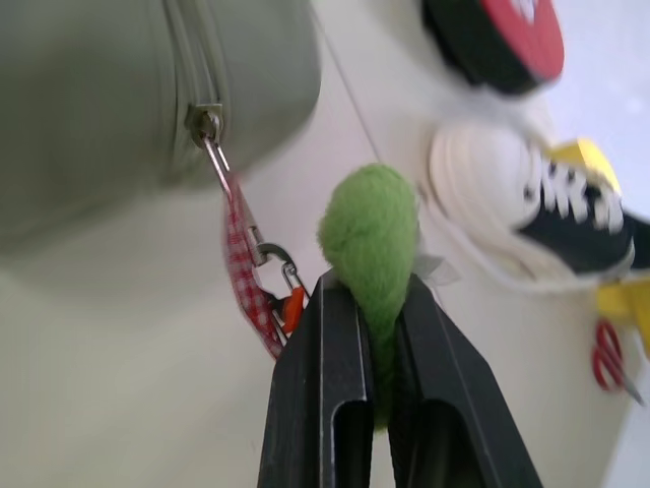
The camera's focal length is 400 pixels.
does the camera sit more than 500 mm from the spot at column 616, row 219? no
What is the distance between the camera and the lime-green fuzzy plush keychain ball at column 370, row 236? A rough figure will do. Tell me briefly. Maybe 73 mm.
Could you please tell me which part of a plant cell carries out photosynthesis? The chloroplast
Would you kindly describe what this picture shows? A dark gripper holds a fuzzy green object above a pale surface, with a grey zippered item, a black and white sneaker, red-handled scissors and a red and black object around it.
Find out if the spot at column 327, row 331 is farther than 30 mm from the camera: yes
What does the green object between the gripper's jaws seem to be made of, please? It seems to be made of a soft, fuzzy material such as felt or wool.
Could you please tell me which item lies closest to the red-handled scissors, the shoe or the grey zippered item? The shoe
